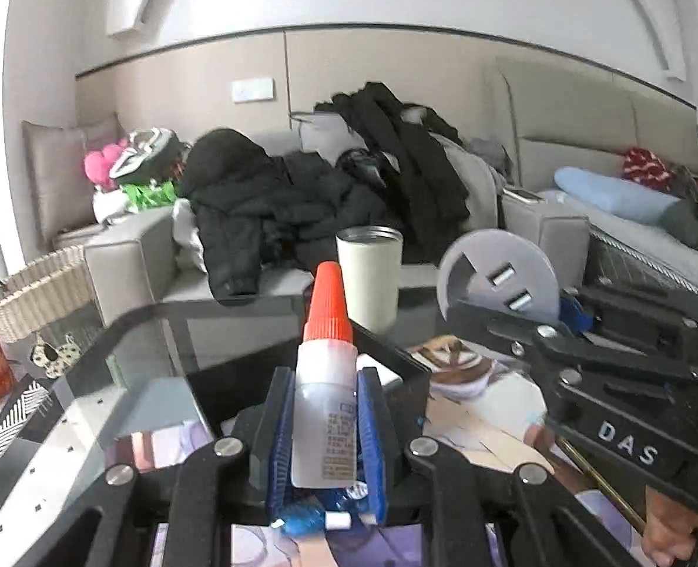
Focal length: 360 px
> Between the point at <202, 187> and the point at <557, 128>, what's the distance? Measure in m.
1.455 metres
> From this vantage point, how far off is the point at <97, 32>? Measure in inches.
42.6 inches
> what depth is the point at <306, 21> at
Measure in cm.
121.7 centimetres
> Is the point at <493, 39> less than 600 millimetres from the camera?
no
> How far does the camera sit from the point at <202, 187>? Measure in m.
1.055 metres
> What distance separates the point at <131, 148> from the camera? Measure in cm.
115.7 centimetres
